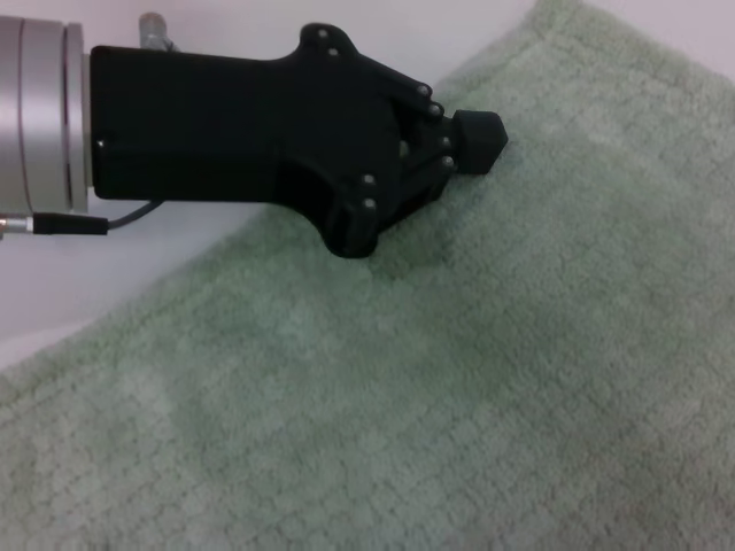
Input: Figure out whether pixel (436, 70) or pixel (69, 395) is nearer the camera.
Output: pixel (69, 395)
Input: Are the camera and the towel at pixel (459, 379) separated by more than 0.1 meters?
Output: yes
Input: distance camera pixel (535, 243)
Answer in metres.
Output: 0.249 meters
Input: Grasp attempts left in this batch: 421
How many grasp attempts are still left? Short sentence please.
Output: There are 421 grasp attempts left in this batch.
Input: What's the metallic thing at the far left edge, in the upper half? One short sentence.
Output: It's a silver cylindrical section of the robot arm that the gripper is mounted on.
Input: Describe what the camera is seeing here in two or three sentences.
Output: A black robotic gripper attached to a silver cylindrical arm section reaches in from the left, with its fingertips closed together. Below it, a textured fabric is spread over a pale, smooth surface. The image is a bit blurry and no other separate objects stand out.
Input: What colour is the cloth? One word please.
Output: Green
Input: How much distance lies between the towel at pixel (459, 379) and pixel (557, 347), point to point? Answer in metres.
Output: 0.034 meters
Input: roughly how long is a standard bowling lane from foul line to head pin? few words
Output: About 18.3 metres (60 feet)
